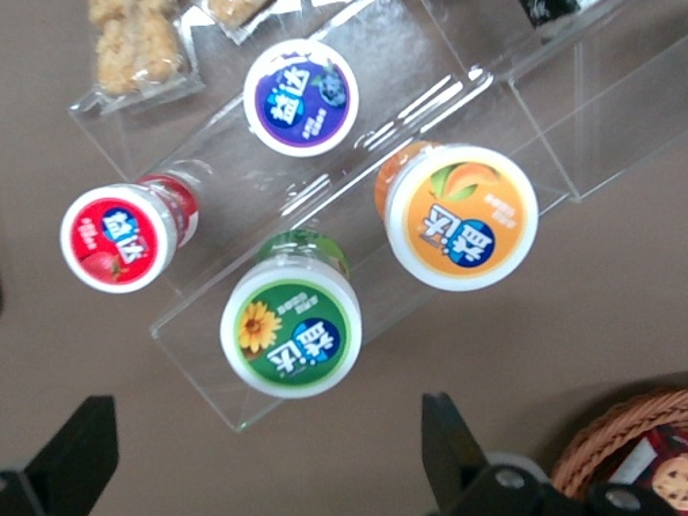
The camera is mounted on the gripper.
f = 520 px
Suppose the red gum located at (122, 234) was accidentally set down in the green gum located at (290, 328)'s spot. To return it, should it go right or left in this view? Left.
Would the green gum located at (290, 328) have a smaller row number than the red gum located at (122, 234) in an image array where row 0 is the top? No.
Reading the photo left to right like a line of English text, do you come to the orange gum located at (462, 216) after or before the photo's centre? After.
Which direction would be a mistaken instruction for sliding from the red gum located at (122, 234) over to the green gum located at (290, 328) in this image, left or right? Left.
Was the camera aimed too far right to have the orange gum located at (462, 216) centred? No.
